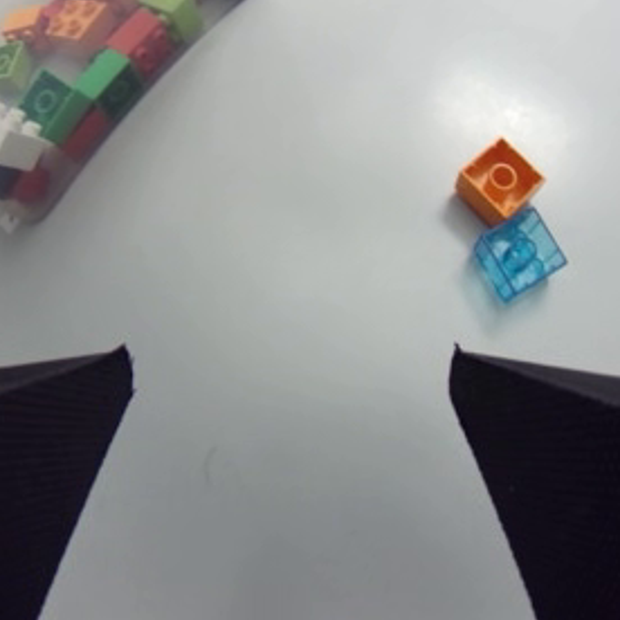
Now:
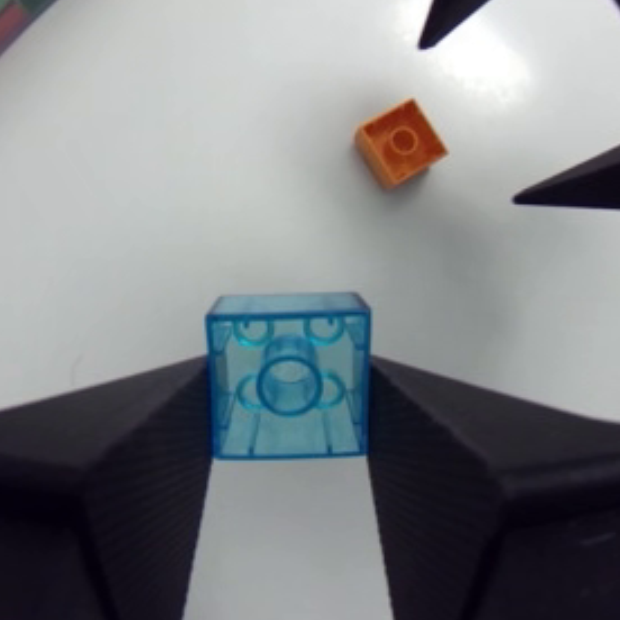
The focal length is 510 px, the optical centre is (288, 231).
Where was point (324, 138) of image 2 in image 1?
[424, 192]
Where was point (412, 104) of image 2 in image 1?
[502, 141]
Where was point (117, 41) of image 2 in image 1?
[203, 136]
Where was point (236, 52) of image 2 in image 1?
[323, 128]
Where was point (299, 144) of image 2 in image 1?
[403, 203]
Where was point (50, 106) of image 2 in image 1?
[146, 206]
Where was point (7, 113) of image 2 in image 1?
[101, 218]
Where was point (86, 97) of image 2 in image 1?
[182, 192]
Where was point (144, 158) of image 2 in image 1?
[252, 241]
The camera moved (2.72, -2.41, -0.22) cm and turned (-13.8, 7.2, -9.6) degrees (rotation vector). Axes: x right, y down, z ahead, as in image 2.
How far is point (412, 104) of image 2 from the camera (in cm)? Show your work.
Same point in image 1: (502, 141)
Lens distortion: too large to triangulate
Depth ~ 23.0 cm
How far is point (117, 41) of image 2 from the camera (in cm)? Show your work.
Same point in image 1: (203, 136)
Lens distortion: too large to triangulate
Depth ~ 25.4 cm
